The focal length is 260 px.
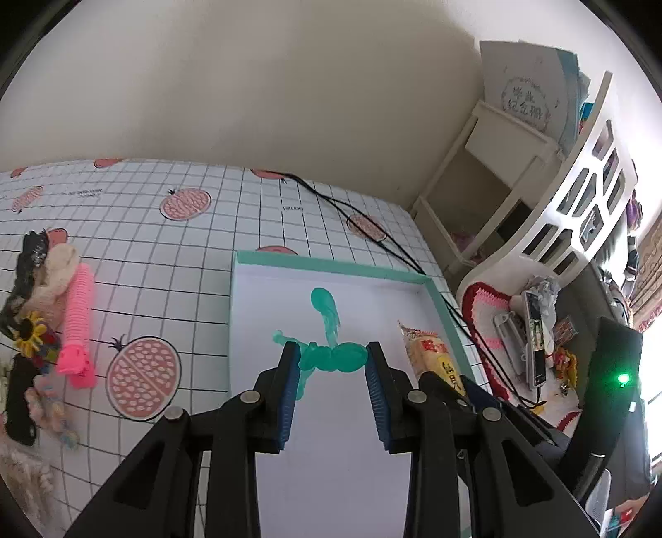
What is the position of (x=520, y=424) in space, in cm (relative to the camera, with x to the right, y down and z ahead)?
(13.8, 10.2, 12.5)

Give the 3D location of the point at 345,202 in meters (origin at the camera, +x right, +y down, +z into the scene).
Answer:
(0.023, -0.123, 0.372)

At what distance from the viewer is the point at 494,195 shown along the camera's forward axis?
53.7 centimetres

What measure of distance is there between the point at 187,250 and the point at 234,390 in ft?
0.483

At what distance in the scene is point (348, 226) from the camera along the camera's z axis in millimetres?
350

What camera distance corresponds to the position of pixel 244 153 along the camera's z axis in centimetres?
40.4

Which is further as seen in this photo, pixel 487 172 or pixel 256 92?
pixel 487 172

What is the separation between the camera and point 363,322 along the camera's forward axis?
0.248 metres

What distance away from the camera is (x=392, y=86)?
1.119ft

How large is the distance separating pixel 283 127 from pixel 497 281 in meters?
0.448

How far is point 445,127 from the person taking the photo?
1.336 feet

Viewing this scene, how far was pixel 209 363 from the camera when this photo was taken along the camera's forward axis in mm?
171

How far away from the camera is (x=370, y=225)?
37.5 cm

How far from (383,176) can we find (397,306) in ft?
1.096

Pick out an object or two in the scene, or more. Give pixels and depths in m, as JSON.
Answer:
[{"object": "fruit-print grid tablecloth", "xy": [166, 257], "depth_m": 0.210}]

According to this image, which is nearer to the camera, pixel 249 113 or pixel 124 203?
pixel 124 203

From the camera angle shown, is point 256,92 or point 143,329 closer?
point 143,329

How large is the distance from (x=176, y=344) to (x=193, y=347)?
0.014 meters
